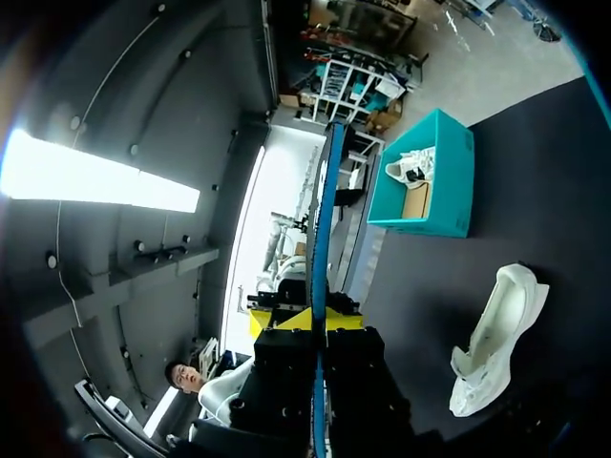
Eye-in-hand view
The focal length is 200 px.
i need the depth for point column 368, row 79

254.3 cm.

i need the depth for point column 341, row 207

194.1 cm.

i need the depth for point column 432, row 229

43.2 cm.

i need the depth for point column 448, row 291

40.8 cm.

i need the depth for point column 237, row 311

205.7 cm.

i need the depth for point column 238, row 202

454.9 cm.

